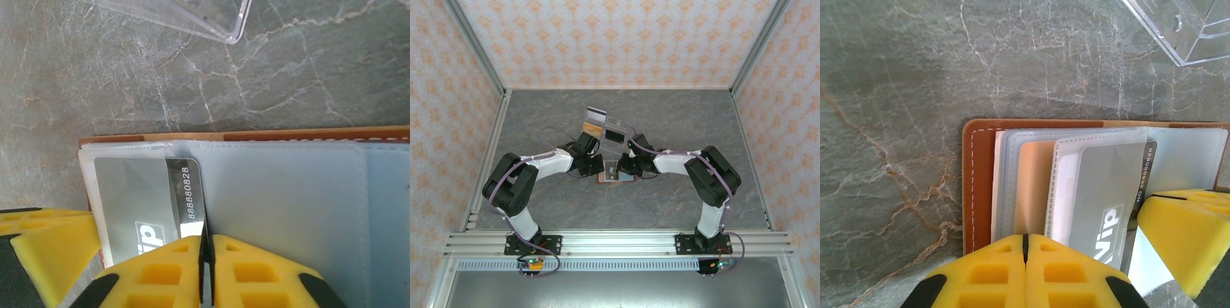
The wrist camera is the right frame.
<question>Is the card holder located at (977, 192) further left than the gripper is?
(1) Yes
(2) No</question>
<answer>1</answer>
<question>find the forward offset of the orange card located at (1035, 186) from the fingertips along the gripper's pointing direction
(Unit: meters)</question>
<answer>0.008 meters.</answer>
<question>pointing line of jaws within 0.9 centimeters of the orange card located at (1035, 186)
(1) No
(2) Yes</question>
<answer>1</answer>
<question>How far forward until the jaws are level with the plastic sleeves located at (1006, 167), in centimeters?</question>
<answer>0.7 centimeters.</answer>
